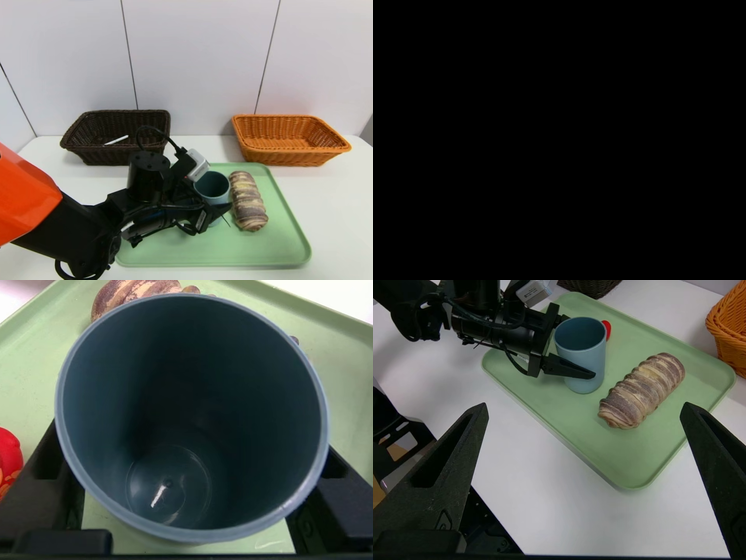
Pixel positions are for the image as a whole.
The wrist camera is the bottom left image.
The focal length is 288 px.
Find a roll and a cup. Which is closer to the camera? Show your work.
Roll: at (134, 284), depth ≈ 18.8 cm
Cup: at (191, 417), depth ≈ 14.9 cm
Depths: 14.9 < 18.8
Closer: cup
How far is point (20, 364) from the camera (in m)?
0.205
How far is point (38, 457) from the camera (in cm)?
8.9
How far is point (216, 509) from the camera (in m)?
0.147
